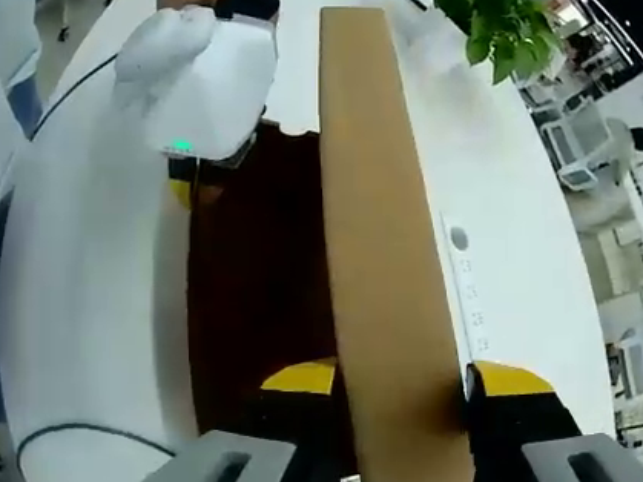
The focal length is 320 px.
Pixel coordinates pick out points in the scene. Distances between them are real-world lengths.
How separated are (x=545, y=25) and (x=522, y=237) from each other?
0.464 metres

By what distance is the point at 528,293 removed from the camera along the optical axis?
1.681 feet

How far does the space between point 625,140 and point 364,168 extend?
9.411ft

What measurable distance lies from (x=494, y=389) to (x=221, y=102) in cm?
16.6

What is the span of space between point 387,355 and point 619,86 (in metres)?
6.260

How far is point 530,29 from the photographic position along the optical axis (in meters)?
0.429

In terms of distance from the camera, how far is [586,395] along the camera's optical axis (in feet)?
1.662

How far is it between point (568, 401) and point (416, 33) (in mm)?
891

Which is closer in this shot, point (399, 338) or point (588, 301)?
point (399, 338)

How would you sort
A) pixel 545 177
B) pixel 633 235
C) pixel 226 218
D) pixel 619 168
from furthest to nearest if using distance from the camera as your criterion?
1. pixel 633 235
2. pixel 619 168
3. pixel 545 177
4. pixel 226 218

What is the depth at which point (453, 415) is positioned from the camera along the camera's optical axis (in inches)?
3.54

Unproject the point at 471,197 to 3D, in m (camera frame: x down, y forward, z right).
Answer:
(-0.077, 0.527, 0.265)

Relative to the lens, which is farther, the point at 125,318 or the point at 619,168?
the point at 619,168

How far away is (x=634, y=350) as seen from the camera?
1.243 m

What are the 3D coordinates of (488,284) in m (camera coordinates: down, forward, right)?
(0.075, 0.467, 0.265)

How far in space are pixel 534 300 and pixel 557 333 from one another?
113 millimetres

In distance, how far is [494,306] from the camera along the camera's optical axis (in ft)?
1.499

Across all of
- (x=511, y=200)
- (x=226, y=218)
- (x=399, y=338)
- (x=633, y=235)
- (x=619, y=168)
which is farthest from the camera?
(x=633, y=235)

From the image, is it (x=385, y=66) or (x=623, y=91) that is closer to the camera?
(x=385, y=66)

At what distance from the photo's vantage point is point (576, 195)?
230.1 cm

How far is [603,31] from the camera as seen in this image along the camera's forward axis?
310.5 cm

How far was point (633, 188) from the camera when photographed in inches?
81.18

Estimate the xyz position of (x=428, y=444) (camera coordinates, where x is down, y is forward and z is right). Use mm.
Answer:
(68, 87, 31)
